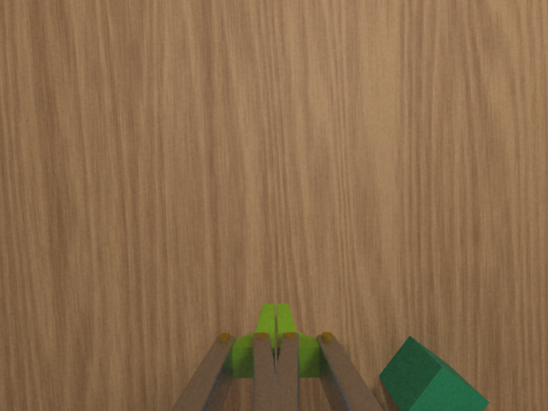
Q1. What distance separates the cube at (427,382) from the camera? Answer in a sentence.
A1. I'd estimate 180 millimetres.

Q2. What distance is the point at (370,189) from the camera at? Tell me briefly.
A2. Around 212 millimetres.

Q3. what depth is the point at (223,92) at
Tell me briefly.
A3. 205 millimetres or so.

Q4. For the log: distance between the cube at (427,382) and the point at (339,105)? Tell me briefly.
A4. About 195 millimetres.

